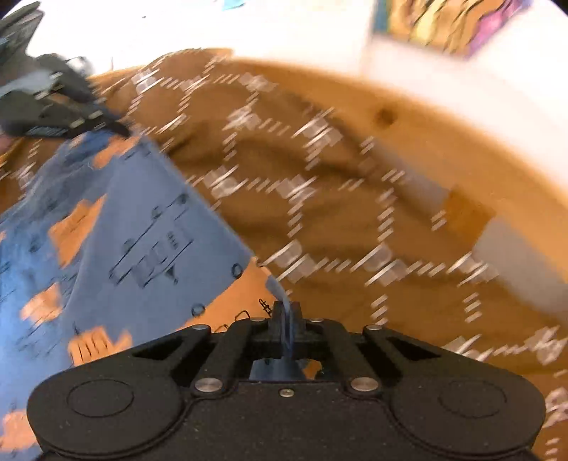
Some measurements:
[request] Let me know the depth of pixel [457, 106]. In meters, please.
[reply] 0.211 m
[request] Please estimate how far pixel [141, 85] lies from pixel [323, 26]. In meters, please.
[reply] 0.261 m
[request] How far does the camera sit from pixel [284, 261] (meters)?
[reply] 0.215 m
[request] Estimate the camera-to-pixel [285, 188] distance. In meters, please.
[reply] 0.230 m
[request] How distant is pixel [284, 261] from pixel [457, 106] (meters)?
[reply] 0.244 m
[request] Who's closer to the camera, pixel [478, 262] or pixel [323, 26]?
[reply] Pixel [478, 262]
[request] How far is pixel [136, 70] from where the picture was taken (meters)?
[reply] 0.271 m
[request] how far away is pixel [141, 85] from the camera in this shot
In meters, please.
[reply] 0.244 m
